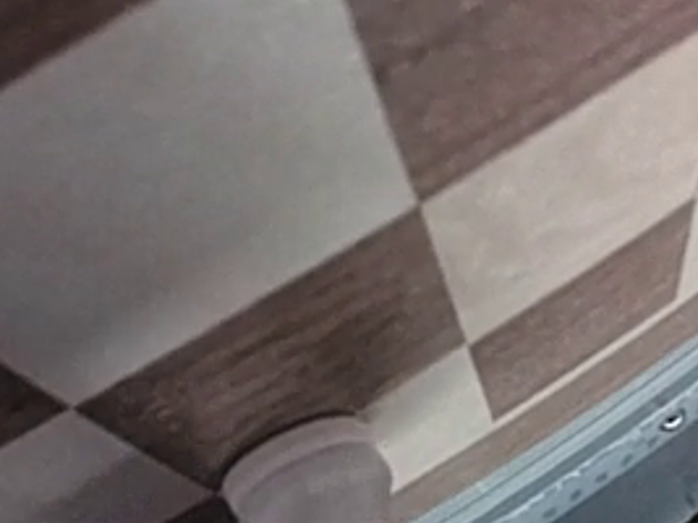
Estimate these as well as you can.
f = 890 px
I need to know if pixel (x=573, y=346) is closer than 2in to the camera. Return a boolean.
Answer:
False
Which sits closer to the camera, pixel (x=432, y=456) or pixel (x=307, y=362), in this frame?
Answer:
pixel (x=307, y=362)
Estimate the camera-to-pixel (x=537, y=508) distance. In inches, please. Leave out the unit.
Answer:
11.3
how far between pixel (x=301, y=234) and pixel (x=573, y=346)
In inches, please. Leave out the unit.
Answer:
2.3
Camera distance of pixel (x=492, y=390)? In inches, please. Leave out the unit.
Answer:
4.2
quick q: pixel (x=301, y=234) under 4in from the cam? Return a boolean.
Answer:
True
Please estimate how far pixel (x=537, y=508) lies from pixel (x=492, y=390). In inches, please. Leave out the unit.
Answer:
7.7
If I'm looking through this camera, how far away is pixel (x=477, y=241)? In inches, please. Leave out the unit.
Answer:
3.0
